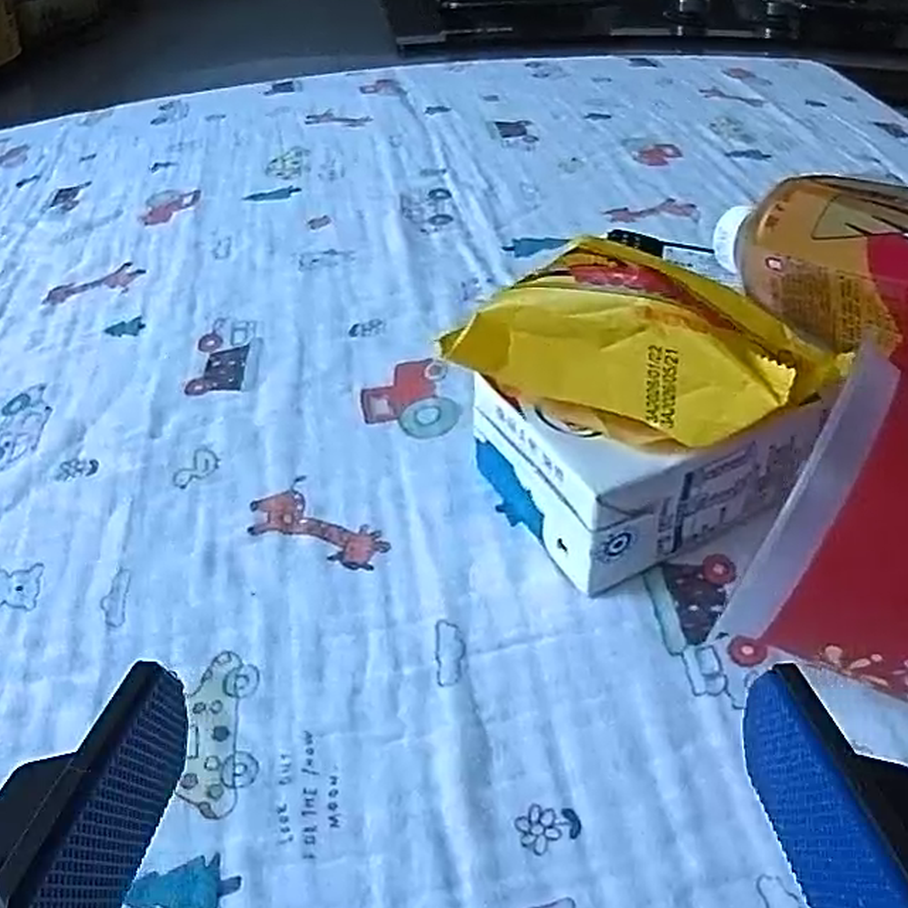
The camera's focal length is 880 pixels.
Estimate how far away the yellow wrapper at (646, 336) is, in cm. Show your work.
Physical size ≈ 4.3 cm
Opposite edges: (620, 418), (671, 263)
Size in the image = √((671 - 620)² + (418 - 263)²) = 163 px
Depth = focal length × physical size / size in the image = 880 × 4.3 / 163 = 23.2 cm
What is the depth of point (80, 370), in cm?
34.5
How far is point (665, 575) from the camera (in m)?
0.253
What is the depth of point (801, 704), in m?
0.102
